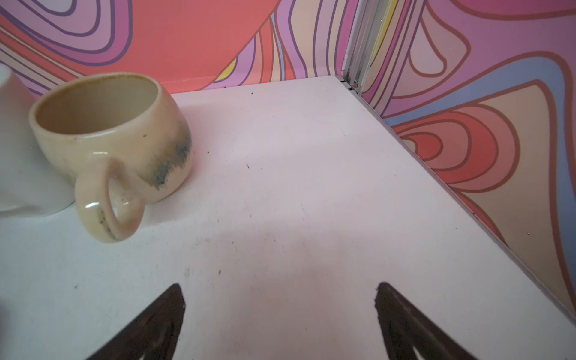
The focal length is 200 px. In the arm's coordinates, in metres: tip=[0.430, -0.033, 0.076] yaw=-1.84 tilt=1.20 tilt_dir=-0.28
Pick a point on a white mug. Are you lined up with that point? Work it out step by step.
White mug: pixel (37, 193)
Spot straight below the gripper: (272, 320)
Gap right in the image ≈ -0.193 m
Gap up in the image ≈ 0.080 m
Image right, in the arm's axes = (cos(yaw), sin(yaw)) = (cos(-1.84), sin(-1.84)) = (-0.266, -0.964)
Image up, in the arm's axes = (-sin(yaw), cos(yaw)) = (0.964, -0.266)
Move = gap right * image right + gap up * image up = -0.193 * (-0.266, -0.964) + 0.080 * (0.964, -0.266) = (0.128, 0.165) m
New position = tip + move = (0.430, -0.033) + (0.128, 0.165) = (0.558, 0.132) m
Length of the move = sqrt(0.128^2 + 0.165^2) = 0.209 m
Lined up (within 0.02 m)? 0.209 >= 0.02, so no
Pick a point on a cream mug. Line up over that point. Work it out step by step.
Cream mug: pixel (94, 148)
Spot straight below the gripper: (272, 320)
Gap right in the image ≈ -0.114 m
Gap up in the image ≈ 0.076 m
Image right, in the arm's axes = (cos(yaw), sin(yaw)) = (cos(-1.84), sin(-1.84)) = (-0.266, -0.964)
Image up, in the arm's axes = (-sin(yaw), cos(yaw)) = (0.964, -0.266)
Move = gap right * image right + gap up * image up = -0.114 * (-0.266, -0.964) + 0.076 * (0.964, -0.266) = (0.104, 0.090) m
New position = tip + move = (0.430, -0.033) + (0.104, 0.090) = (0.534, 0.057) m
Length of the move = sqrt(0.104^2 + 0.090^2) = 0.138 m
Lined up to begin with (within 0.02 m)? 0.138 >= 0.02, so no
